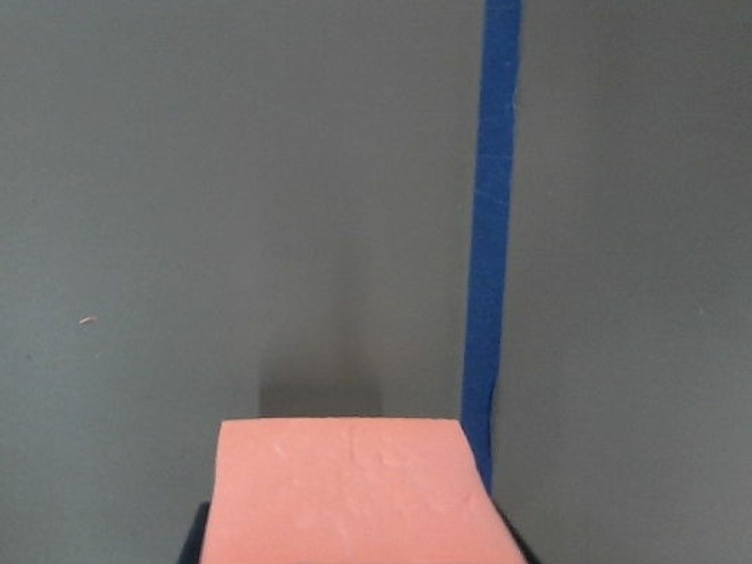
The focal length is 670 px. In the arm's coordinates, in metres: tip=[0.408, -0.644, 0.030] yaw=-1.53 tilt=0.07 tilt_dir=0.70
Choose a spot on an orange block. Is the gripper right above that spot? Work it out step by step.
Orange block: pixel (355, 527)
Spot straight below the gripper: (345, 534)
Gap right in the image ≈ 0.002 m
Gap up in the image ≈ 0.016 m
Image right, in the arm's axes = (cos(yaw), sin(yaw)) = (cos(-1.53), sin(-1.53)) = (0.041, -0.999)
Image up, in the arm's axes = (-sin(yaw), cos(yaw)) = (0.999, 0.041)
Move = gap right · image right + gap up · image up = 0.002 · (0.041, -0.999) + 0.016 · (0.999, 0.041) = (0.016, -0.001) m
Goal = tip + move = (0.408, -0.644) + (0.016, -0.001) = (0.424, -0.645) m
Distance to move = √(0.016² + (-0.001)²) = 0.016 m
Lined up (within 0.02 m)? 0.016 < 0.02, so yes
